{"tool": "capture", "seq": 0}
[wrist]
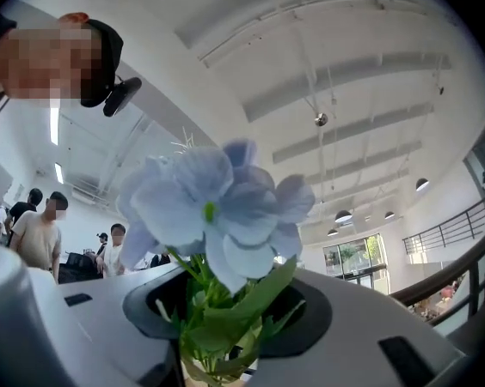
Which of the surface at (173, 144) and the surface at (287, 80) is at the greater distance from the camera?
surface at (173, 144)
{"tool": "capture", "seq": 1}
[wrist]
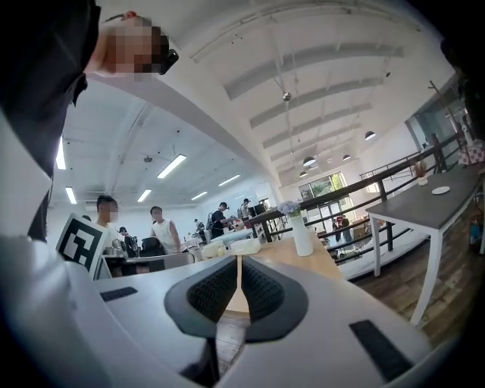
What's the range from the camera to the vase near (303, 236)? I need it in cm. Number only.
59
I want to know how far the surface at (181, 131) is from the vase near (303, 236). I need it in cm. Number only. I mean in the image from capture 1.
355
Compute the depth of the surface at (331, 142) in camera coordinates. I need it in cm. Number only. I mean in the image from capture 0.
286
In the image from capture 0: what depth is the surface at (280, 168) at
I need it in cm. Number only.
381
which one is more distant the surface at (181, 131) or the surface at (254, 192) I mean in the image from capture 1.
surface at (254, 192)
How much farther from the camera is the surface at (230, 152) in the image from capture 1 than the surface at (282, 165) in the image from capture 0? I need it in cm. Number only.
100
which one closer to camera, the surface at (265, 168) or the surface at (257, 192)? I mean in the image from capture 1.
surface at (265, 168)
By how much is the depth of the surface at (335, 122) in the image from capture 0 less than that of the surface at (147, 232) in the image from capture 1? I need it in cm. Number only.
191
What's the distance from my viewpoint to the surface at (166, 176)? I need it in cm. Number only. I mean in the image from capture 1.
459
